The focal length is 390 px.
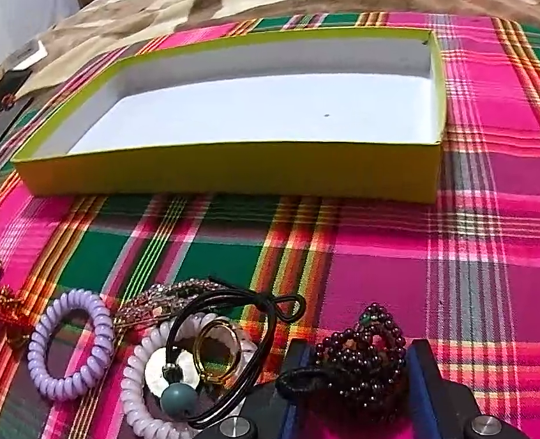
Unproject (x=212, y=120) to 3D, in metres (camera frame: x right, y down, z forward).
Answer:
(-0.041, -0.067, 0.261)

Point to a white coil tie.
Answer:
[149, 400]

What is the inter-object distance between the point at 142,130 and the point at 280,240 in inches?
6.59

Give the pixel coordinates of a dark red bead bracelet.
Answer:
[366, 368]

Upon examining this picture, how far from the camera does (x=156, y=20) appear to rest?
0.77 meters

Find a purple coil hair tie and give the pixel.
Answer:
[69, 346]

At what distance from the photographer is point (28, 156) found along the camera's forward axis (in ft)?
0.84

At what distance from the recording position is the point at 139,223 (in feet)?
0.67

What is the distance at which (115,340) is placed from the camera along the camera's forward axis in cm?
15.6

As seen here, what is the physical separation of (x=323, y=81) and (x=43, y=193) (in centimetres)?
21.9

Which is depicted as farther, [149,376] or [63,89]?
[63,89]

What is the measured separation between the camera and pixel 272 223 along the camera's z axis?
0.597 feet

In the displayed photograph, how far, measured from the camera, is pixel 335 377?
104 millimetres

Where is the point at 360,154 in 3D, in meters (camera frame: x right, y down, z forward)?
(0.037, -0.027, 0.159)

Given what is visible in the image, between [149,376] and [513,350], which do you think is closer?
[513,350]

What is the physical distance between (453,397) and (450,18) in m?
0.40

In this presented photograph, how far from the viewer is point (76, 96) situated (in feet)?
0.98

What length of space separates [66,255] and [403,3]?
641 millimetres

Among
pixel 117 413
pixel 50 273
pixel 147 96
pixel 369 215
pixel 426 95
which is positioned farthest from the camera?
pixel 147 96

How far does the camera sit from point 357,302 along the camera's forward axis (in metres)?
0.14
